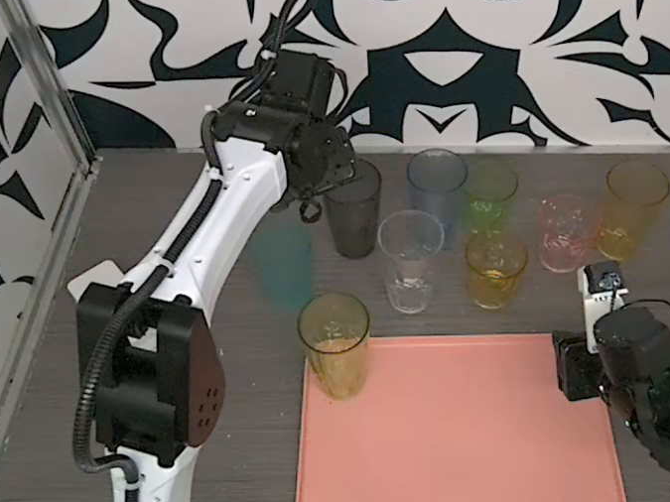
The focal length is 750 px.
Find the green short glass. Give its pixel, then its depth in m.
(489, 185), 1.077 m
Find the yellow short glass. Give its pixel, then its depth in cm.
(496, 260), 105.2 cm
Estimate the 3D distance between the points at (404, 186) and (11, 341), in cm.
60.2
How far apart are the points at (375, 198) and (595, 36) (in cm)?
42.7
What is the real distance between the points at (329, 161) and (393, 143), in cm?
43.3
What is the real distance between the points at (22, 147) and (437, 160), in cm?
61.3
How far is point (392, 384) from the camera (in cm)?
102.2
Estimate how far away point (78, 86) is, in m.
1.188
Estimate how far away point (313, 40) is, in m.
1.136
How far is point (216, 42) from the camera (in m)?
1.118
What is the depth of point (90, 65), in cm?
115.2
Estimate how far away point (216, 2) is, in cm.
108.0
